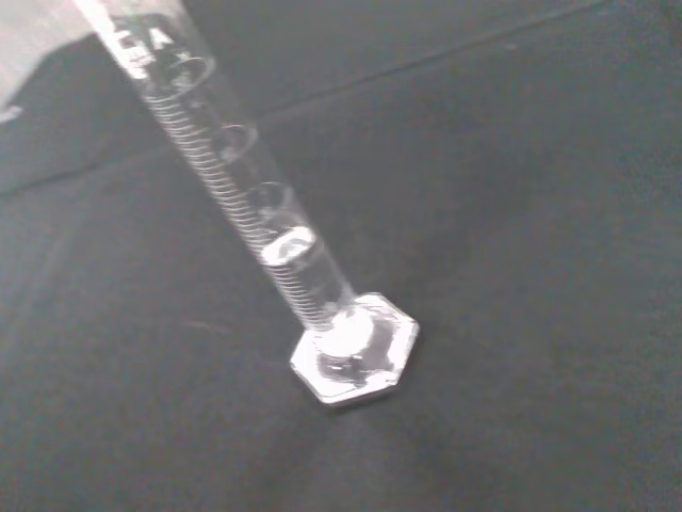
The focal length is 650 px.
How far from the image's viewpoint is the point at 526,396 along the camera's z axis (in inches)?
10.29

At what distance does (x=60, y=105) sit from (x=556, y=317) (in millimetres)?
614

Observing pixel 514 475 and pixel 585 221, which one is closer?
pixel 514 475

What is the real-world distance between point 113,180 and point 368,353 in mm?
330

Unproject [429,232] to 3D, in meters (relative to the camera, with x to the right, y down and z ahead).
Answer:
(0.046, -0.014, 0.348)

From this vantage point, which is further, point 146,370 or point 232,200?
point 146,370

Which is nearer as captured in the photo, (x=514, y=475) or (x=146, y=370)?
(x=514, y=475)

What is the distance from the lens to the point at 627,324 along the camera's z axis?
266 mm

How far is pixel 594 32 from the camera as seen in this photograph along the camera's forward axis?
0.417 meters

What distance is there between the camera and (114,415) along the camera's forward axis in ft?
1.138

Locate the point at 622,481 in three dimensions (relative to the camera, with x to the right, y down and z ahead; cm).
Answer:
(9.6, 7.7, 22.6)

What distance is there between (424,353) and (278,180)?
0.109 m

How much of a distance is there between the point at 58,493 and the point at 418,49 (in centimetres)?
37.4

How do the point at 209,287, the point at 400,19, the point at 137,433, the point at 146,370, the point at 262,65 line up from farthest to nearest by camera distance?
1. the point at 262,65
2. the point at 400,19
3. the point at 209,287
4. the point at 146,370
5. the point at 137,433

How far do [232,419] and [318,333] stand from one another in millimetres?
65

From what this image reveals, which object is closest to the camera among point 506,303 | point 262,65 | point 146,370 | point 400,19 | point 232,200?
point 232,200

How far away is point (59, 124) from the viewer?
0.670 metres

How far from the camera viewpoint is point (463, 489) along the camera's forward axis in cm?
24.6

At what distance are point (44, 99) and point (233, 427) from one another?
57.7cm

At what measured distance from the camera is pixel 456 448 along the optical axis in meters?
0.258

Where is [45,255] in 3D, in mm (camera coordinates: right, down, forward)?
(-225, -1, 495)

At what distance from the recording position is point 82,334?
40.7 centimetres

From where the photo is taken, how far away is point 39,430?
0.362 m
